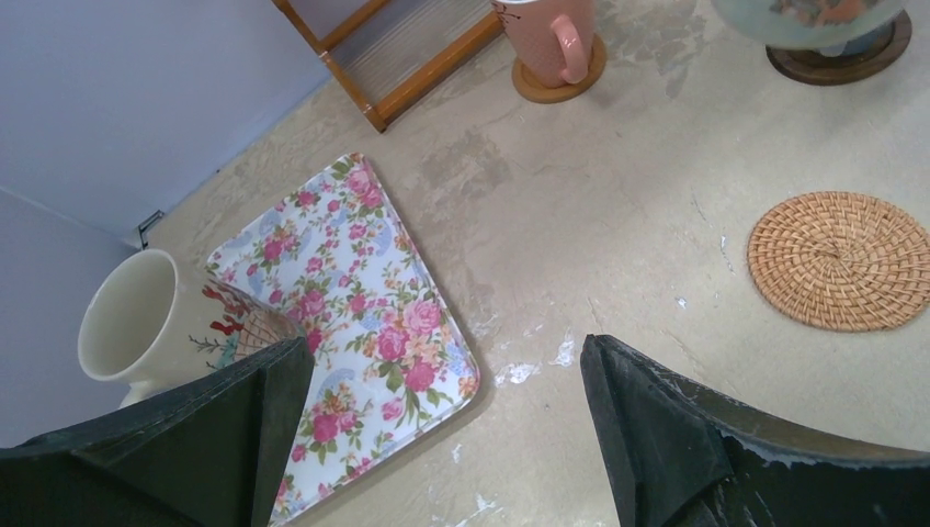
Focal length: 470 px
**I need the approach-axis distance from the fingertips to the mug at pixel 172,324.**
9.5 centimeters

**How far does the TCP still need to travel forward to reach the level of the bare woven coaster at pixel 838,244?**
13.2 centimeters

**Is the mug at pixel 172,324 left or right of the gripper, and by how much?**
Left by 18.5 centimeters

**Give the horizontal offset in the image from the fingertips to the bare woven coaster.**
Right by 24.3 centimeters

